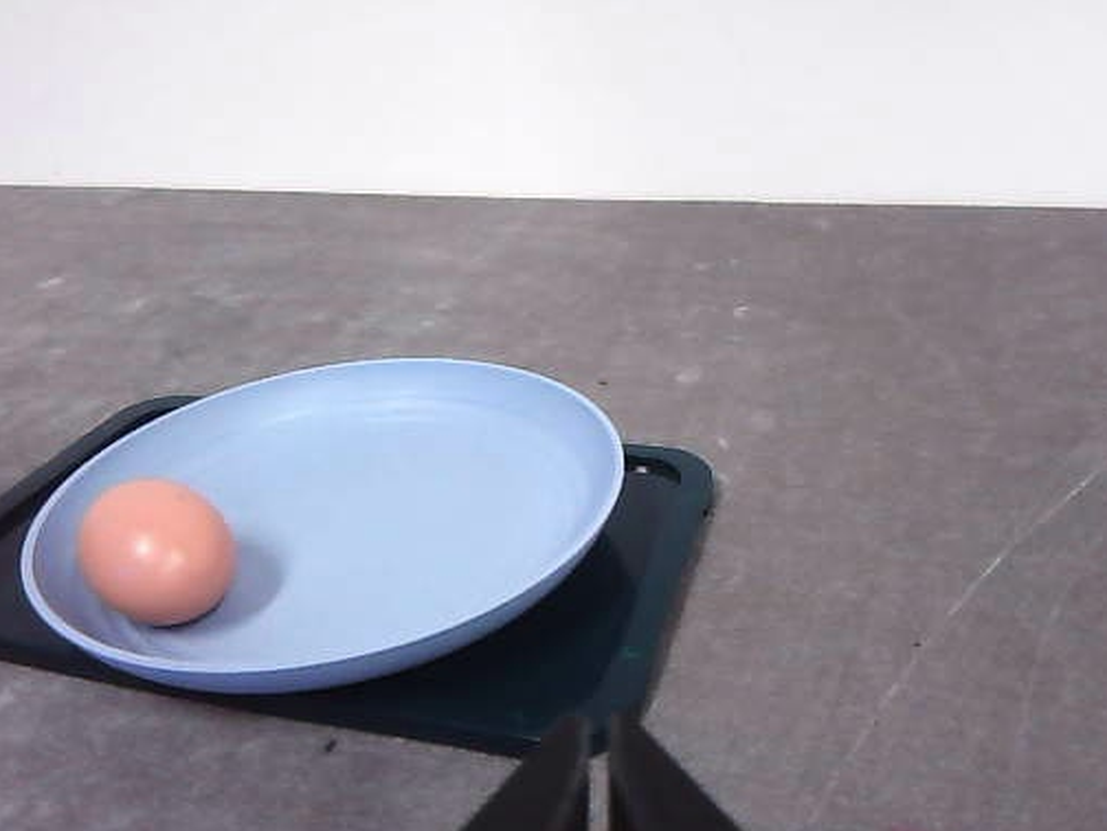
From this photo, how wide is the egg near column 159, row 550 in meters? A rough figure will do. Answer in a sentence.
To fit around the egg near column 159, row 550, the fingers should spread 0.05 m.

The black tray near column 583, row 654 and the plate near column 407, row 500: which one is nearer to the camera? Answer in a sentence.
Of the two, the black tray near column 583, row 654 and the plate near column 407, row 500, the one nearest the camera is the black tray.

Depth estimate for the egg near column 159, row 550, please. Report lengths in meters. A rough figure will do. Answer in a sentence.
The image puts the egg near column 159, row 550 at a depth of 0.30 m.

